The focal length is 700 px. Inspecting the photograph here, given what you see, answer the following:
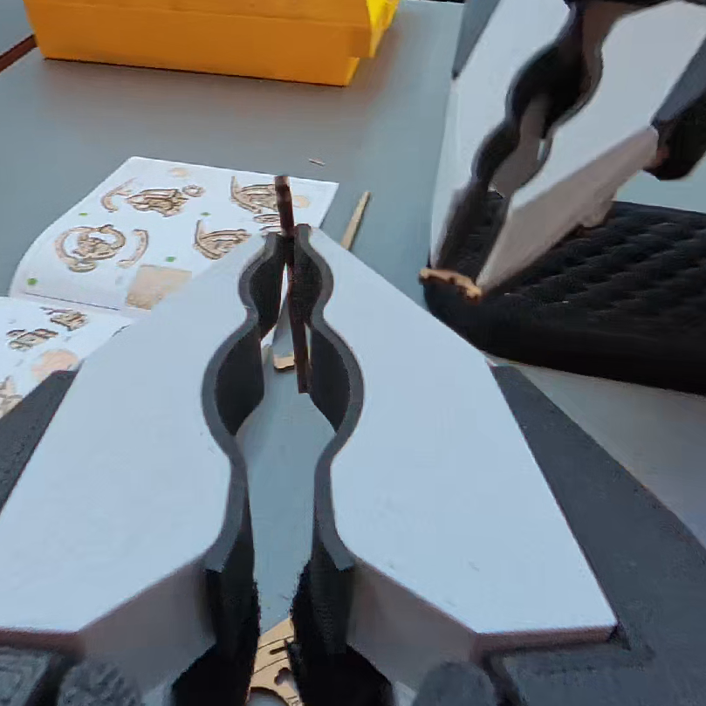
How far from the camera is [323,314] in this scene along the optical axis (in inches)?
4.20

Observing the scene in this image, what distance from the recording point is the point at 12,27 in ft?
1.99

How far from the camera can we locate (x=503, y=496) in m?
0.08

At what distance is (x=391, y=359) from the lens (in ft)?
0.32

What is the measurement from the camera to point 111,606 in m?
0.07

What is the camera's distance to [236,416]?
0.343 ft

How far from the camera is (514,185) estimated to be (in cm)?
24.7
